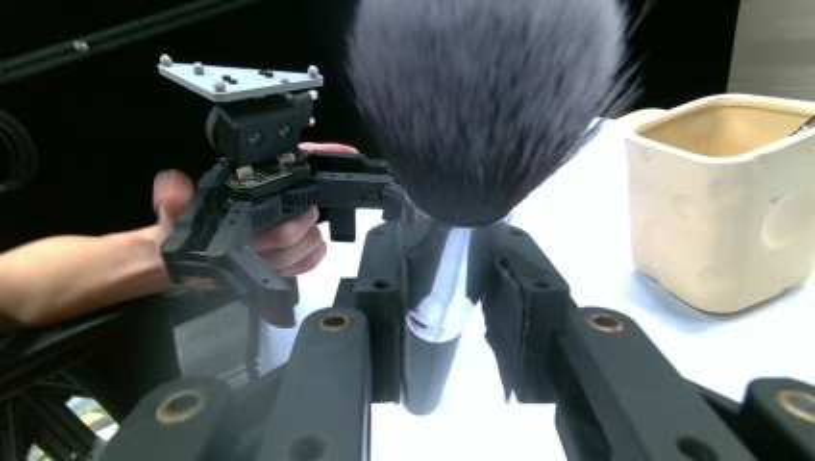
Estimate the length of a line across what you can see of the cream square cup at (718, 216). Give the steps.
Real size ≈ 13.9 cm
Endpoints: (718, 95), (718, 312)
Size in the image = 312 - 95 = 217 px
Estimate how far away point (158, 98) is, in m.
0.858
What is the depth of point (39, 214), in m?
0.871
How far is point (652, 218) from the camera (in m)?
0.262
